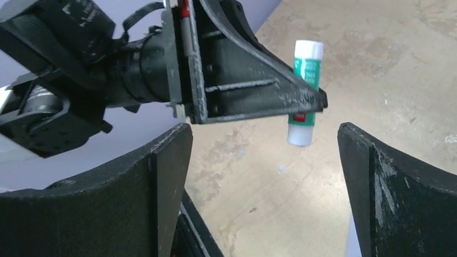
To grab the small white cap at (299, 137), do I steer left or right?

right

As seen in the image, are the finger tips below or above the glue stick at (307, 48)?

The finger tips appear below the glue stick at (307, 48) in the image.

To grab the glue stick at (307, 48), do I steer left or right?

right

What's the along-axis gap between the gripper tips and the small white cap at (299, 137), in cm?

Looks like 4.1cm.

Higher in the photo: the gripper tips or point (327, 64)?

In the photo, point (327, 64) appears higher than the gripper tips.

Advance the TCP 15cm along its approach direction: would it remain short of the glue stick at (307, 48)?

no

